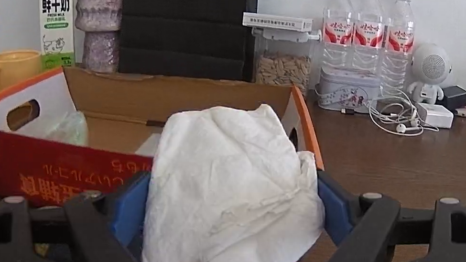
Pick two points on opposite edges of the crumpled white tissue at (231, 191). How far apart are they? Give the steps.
True span ~ 6.3 cm
Endpoints: (146, 201), (317, 182)
Span in pixels = sqrt((317 - 146)**2 + (201 - 182)**2) = 172 px
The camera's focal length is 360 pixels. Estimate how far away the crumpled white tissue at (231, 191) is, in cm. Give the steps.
Distance from the camera = focal length * true span / span in pixels = 360 * 6.3 / 172 = 13.2 cm
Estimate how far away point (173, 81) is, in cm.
45.7
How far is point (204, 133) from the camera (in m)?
0.156
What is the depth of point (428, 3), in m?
0.636
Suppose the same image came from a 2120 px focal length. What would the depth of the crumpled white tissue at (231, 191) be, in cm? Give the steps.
Distance from the camera = focal length * true span / span in pixels = 2120 * 6.3 / 172 = 77.7 cm
